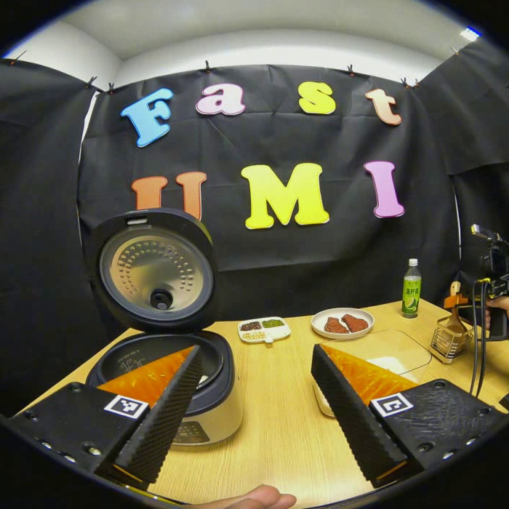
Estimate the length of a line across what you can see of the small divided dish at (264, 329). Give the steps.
Actual size ≈ 15.8 cm
Edges: (238, 334), (289, 327)
Size in the image = √((289 − 238)² + (334 − 327)²) = 51 px
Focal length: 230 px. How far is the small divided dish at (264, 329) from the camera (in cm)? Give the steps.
Distance = focal length × actual size ÷ size in the image = 230 × 15.8 ÷ 51 = 71.3 cm
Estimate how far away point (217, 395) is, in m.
0.220
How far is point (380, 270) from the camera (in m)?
0.943
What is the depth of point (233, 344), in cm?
61.3
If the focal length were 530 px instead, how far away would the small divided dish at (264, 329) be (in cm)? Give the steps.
Distance = focal length × actual size ÷ size in the image = 530 × 15.8 ÷ 51 = 164.2 cm
